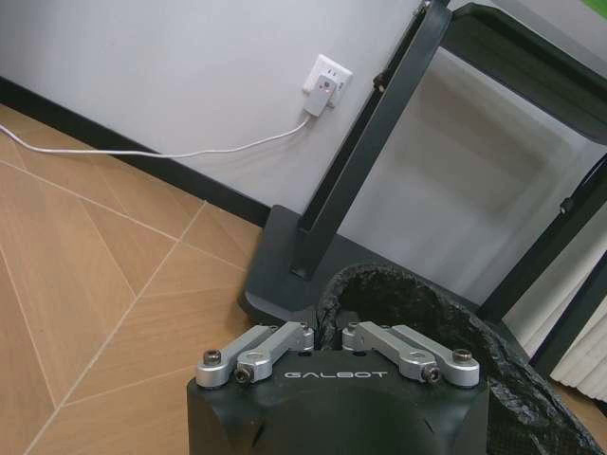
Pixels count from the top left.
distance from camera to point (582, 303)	712 millimetres
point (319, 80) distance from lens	814 millimetres
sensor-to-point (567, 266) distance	893 millimetres
